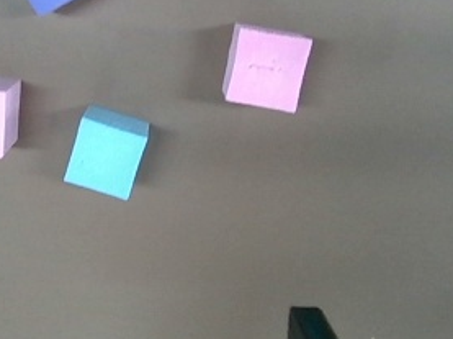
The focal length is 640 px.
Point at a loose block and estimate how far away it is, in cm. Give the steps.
Position in the image: (267, 66)
Opposite edges: (227, 62), (305, 75)
Size in the image = √((305 − 227)² + (75 − 62)²) = 79 px
Physical size ≈ 6.6 cm
Distance = focal length × physical size ÷ size in the image = 640 × 6.6 ÷ 79 = 53.5 cm
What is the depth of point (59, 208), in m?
0.628
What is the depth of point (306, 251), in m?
0.626
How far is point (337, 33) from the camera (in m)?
0.583
